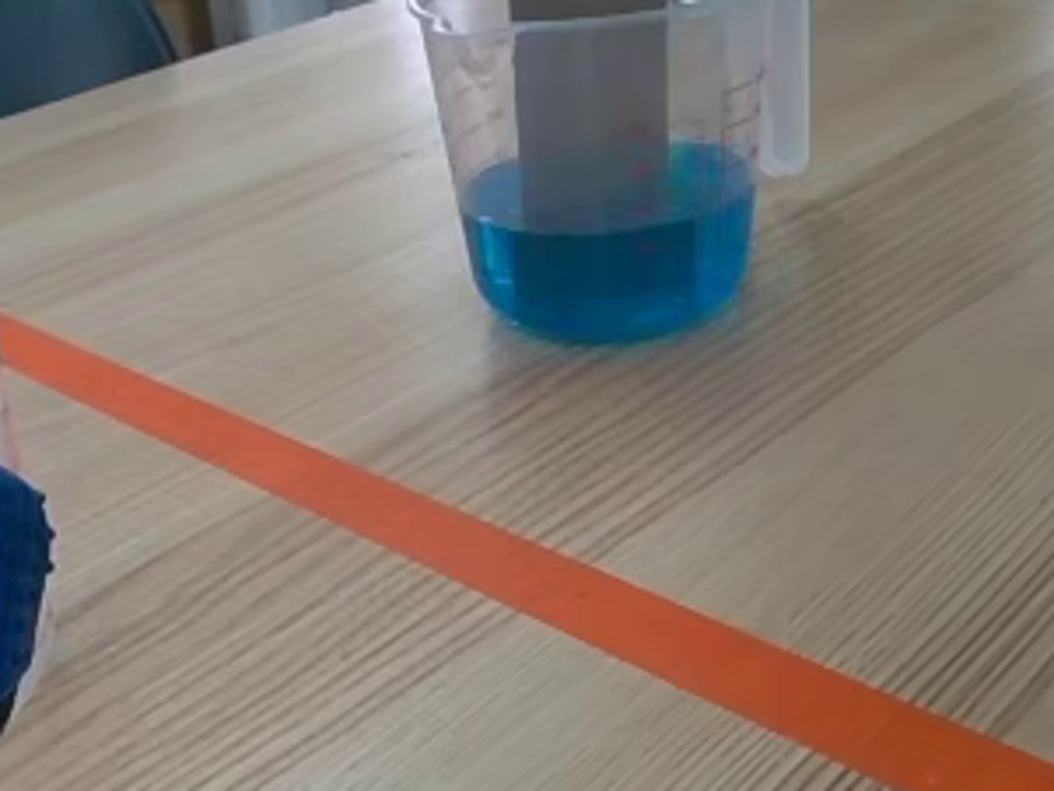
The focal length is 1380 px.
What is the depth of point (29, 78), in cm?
69.1
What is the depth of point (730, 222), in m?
0.358
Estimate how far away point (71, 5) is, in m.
0.706
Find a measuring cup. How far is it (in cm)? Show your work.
Pixel: (611, 138)
Edge pixels: (615, 20), (666, 331)
Size in pixels = √((666 - 615)² + (331 - 20)²) = 315 px
Physical size ≈ 8.2 cm
Distance from the camera = focal length × physical size / size in pixels = 1380 × 8.2 / 315 = 35.9 cm
